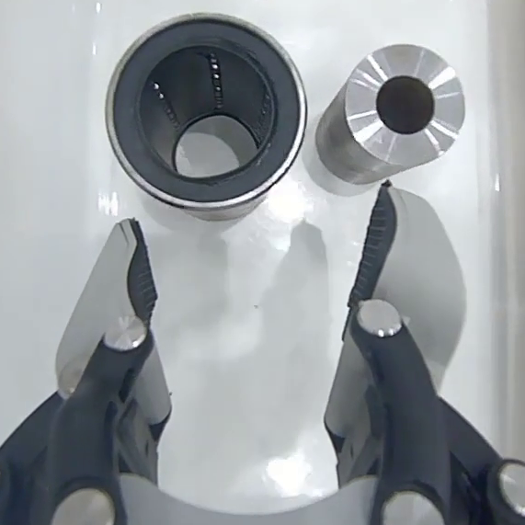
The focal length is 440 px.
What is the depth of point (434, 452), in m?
0.07
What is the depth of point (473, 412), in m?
0.18
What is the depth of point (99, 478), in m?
0.06
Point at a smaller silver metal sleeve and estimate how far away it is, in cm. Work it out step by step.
Position in the image: (392, 127)
Edge pixels: (343, 85), (442, 154)
Span in pixels = sqrt((442 - 343)^2 + (154 - 85)^2) = 121 px
Actual span ≈ 3.6 cm
Depth = focal length * actual span / span in pixels = 440 * 3.6 / 121 = 13.1 cm
